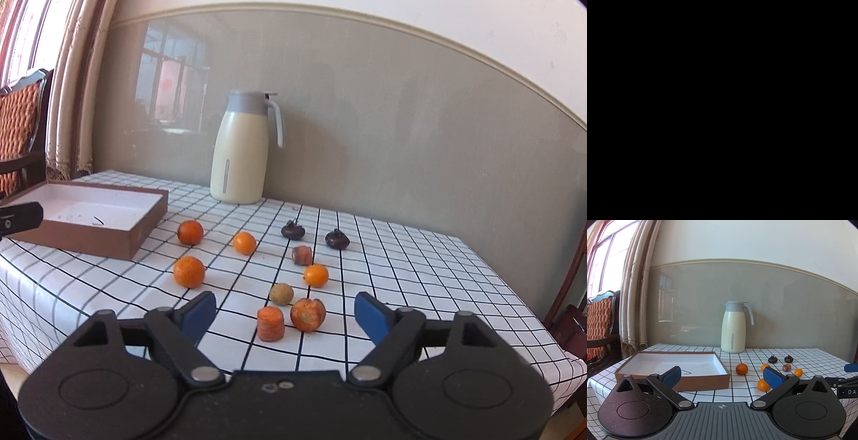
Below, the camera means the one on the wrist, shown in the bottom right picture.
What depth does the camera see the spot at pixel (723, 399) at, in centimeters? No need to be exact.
From the viewpoint of this photo, the spot at pixel (723, 399) is 28 cm away.
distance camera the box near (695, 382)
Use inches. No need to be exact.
From the lens, the box near (695, 382) is about 12 in away.
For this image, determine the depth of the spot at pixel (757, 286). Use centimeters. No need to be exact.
The spot at pixel (757, 286) sits 73 cm from the camera.
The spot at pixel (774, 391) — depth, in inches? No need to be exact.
The z-distance from the camera to the spot at pixel (774, 391) is 3 in.
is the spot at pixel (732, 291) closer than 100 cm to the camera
Yep.
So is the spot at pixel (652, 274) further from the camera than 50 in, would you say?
Nope.
